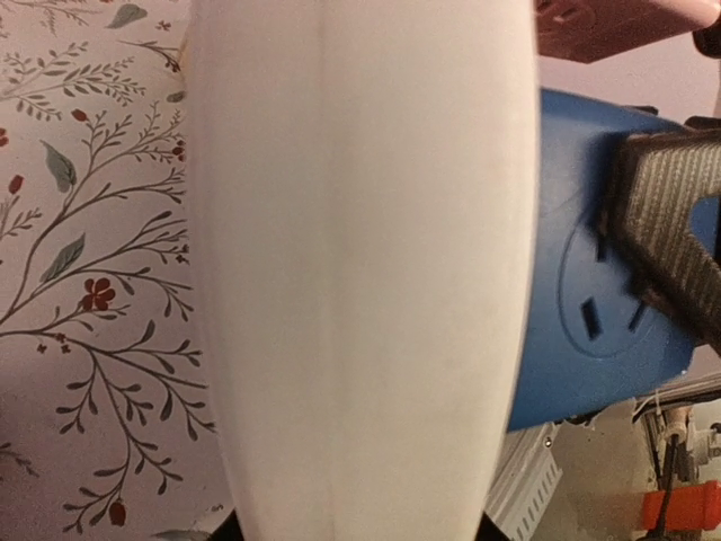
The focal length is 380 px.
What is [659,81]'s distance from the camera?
359 mm

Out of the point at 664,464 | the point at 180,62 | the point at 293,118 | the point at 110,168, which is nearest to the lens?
the point at 293,118

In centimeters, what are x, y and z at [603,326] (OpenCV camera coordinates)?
(4.2, 1.0, 5.6)

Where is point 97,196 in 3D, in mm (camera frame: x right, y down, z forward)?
(-120, -31, 147)

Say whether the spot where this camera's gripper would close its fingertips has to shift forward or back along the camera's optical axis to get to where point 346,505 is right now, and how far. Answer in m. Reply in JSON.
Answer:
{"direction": "back", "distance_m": 0.048}

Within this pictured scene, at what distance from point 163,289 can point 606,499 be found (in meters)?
0.542

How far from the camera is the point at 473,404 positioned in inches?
1.74

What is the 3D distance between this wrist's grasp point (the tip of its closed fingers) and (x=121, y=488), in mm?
105

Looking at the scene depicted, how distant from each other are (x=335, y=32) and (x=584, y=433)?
0.456 meters

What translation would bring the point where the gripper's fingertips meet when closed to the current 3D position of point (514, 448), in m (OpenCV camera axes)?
(0.125, 0.094, 0.173)

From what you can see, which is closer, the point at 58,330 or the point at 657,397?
the point at 58,330

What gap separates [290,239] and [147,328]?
13.8cm

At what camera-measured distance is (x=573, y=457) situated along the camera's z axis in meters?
0.324

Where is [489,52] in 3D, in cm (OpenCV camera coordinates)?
(1.5, -2.4, 3.7)

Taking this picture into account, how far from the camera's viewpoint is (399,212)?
0.040 m

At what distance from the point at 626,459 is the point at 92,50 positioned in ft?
2.457

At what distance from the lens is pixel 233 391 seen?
0.044 meters

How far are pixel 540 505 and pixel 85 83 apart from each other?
44.9 cm

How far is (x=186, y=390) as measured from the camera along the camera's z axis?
0.148 meters

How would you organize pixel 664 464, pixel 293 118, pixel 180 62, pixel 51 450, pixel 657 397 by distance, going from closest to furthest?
pixel 293 118 < pixel 51 450 < pixel 180 62 < pixel 657 397 < pixel 664 464

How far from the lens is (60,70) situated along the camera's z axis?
0.477 ft

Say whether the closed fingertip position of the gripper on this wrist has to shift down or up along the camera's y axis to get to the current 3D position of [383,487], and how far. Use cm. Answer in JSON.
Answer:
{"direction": "up", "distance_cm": 2.2}

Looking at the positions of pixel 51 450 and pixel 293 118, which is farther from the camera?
pixel 51 450

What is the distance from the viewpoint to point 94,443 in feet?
0.380

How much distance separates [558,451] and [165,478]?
13.30 inches

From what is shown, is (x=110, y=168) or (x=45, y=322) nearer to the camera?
(x=45, y=322)

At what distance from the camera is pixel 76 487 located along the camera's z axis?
0.104m
